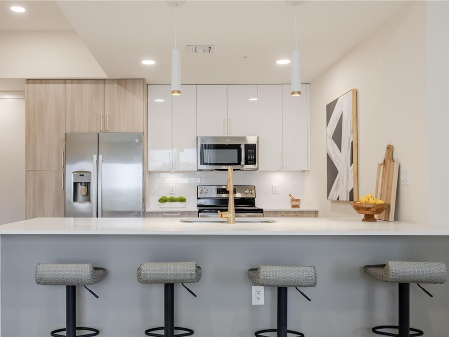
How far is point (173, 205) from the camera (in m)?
5.109
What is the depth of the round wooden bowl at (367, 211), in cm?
295.1
